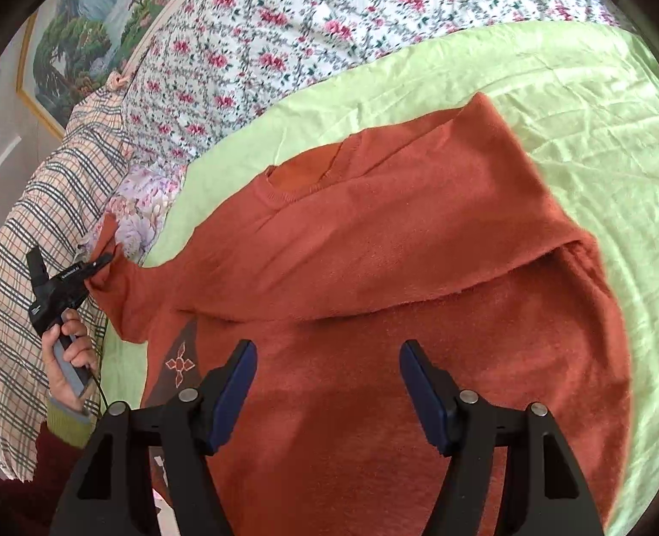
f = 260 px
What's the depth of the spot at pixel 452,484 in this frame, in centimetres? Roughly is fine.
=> About 4 centimetres.
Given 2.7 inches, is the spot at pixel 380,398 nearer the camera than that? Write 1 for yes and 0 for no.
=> 0
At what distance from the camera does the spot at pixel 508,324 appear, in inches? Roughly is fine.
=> About 4 inches.
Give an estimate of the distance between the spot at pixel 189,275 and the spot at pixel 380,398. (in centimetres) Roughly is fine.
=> About 28 centimetres.
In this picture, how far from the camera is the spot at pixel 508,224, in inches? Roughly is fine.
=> About 5 inches.
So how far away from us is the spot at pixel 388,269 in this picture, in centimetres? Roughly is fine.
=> About 17 centimetres.
